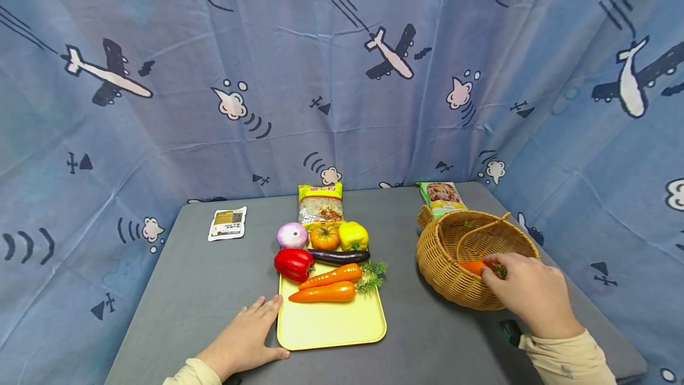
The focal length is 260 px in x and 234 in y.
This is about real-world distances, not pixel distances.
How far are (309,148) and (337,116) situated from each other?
0.135 meters

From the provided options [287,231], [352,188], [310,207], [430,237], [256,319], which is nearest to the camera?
[256,319]

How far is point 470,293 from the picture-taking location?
0.487 m

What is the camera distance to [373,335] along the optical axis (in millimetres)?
511

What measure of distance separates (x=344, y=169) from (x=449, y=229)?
1.176 ft

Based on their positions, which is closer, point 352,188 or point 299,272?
point 299,272

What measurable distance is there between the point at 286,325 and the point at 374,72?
677 mm

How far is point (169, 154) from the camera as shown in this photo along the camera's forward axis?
70.9 cm

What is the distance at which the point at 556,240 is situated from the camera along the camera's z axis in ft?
2.125

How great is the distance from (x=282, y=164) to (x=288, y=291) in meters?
0.404

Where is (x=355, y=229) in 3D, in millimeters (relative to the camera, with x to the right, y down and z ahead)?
(63, 104, 649)

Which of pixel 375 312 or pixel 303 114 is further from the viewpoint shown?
pixel 303 114

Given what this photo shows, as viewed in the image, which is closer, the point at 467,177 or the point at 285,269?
the point at 285,269

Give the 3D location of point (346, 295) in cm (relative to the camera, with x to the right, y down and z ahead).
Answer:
(3.4, 25.2, 56.6)

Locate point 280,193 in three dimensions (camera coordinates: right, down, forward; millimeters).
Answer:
(-171, 2, 857)

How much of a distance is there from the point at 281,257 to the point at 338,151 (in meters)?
0.378

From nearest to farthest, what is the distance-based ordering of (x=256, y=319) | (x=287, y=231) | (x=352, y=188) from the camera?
(x=256, y=319), (x=287, y=231), (x=352, y=188)

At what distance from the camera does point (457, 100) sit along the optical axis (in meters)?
0.696

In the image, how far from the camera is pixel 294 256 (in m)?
0.587

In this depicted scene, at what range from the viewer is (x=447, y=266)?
0.501 m

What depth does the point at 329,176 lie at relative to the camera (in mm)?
838

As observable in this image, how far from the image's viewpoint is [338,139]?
0.746 m

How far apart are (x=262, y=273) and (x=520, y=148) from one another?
80.4 cm
